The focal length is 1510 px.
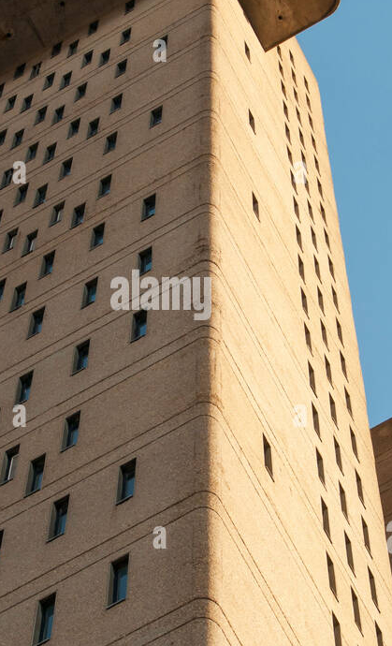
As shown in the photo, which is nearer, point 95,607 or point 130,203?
point 95,607

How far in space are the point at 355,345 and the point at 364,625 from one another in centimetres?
1081

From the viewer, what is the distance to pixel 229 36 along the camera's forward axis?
114ft

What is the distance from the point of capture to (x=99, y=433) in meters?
22.8

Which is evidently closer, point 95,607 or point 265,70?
point 95,607

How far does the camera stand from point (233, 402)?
74.7 feet

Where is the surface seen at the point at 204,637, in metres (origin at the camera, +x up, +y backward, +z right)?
(-3.78, -18.09, 0.10)

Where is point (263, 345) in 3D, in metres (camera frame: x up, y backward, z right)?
(-0.38, -25.98, 1.16)

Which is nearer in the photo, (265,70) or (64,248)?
(64,248)

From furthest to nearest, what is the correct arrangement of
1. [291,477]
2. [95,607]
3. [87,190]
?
1. [87,190]
2. [291,477]
3. [95,607]

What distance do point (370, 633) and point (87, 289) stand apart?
7814 mm

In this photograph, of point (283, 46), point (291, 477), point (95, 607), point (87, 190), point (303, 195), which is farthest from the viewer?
point (283, 46)

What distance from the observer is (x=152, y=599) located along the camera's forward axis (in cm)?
1903

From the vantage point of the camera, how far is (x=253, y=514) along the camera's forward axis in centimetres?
2167

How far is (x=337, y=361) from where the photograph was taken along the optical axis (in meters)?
32.3

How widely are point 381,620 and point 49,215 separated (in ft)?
34.2

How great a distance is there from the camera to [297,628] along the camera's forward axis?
2173 centimetres

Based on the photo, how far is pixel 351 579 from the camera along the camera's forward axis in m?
26.4

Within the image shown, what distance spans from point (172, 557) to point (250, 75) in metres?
18.3

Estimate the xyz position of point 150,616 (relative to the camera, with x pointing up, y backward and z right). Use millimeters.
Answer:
(-3677, -18829, -574)

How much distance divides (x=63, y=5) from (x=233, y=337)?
17.9m

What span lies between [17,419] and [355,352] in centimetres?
1244

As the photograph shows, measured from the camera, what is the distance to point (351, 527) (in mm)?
27974
